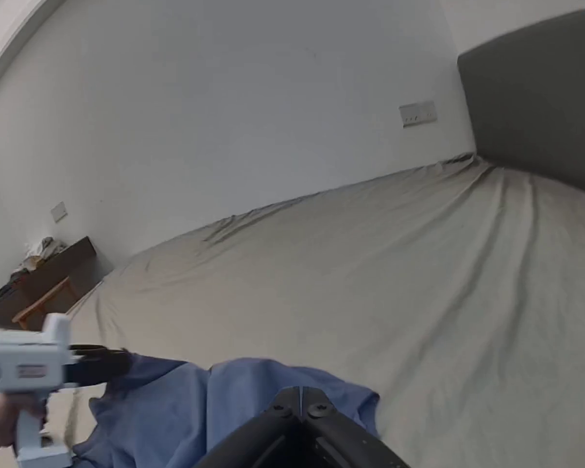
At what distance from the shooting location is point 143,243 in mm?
1502

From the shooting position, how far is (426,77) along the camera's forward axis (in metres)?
1.070

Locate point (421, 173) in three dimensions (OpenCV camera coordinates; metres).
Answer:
(0.550, -0.273, 1.096)

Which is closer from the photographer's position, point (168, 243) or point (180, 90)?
point (180, 90)

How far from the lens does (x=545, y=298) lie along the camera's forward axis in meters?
0.277

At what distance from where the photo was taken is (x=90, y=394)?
1.296ft

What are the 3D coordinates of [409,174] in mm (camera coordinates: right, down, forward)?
(513, -273, 1140)

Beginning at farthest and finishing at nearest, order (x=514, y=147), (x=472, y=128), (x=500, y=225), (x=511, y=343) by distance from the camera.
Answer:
(x=472, y=128) > (x=514, y=147) > (x=500, y=225) > (x=511, y=343)

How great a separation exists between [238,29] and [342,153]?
789mm

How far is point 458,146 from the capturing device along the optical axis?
1.152 m

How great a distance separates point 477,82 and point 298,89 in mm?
791

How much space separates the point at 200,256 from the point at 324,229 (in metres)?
0.479

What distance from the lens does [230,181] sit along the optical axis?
52.57 inches

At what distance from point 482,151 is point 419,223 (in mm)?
788

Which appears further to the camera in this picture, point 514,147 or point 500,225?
point 514,147

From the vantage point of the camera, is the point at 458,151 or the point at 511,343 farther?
the point at 458,151

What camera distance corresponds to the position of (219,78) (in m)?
1.172

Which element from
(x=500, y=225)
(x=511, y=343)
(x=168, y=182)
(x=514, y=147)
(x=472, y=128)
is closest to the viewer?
(x=511, y=343)

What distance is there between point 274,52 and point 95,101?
1.049 m

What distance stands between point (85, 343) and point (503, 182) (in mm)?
1402

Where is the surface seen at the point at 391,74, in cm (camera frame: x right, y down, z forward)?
(43.9, -74.6, 109.3)

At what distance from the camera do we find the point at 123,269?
51.36 inches

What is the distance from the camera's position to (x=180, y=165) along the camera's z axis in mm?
1330
